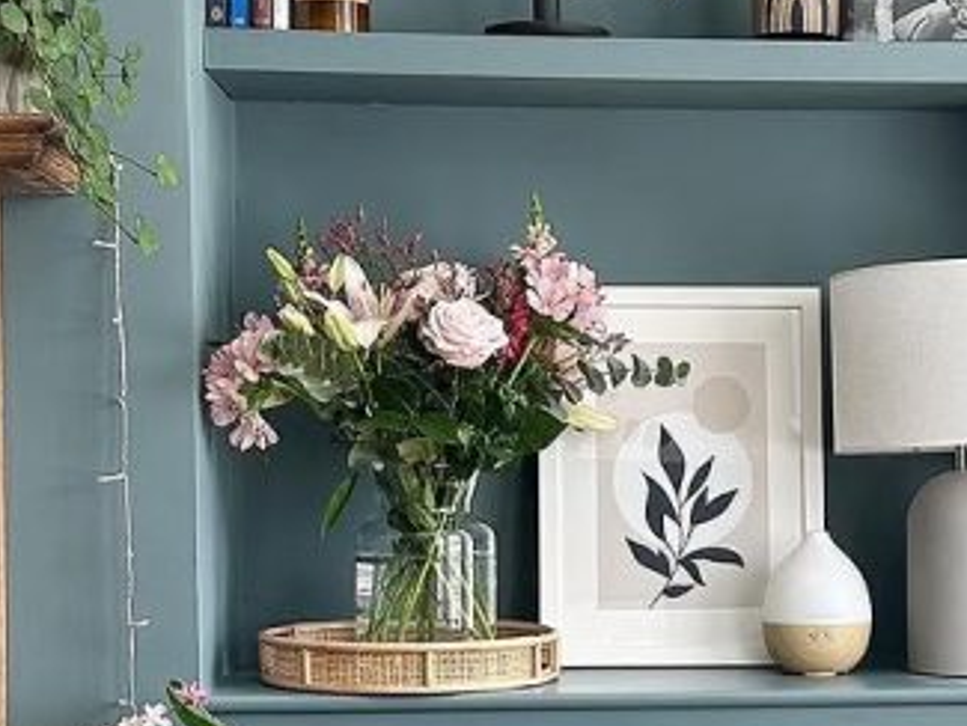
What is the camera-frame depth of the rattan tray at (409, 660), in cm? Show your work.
Opposite edges: (257, 658), (562, 658)
Real span across the view ≈ 38.1 cm
Span in the image = 562 - 257 = 305 px
Focal length ≈ 2290 px
Distance = focal length · real span / span in the image = 2290 · 38.1 / 305 = 286.1 cm
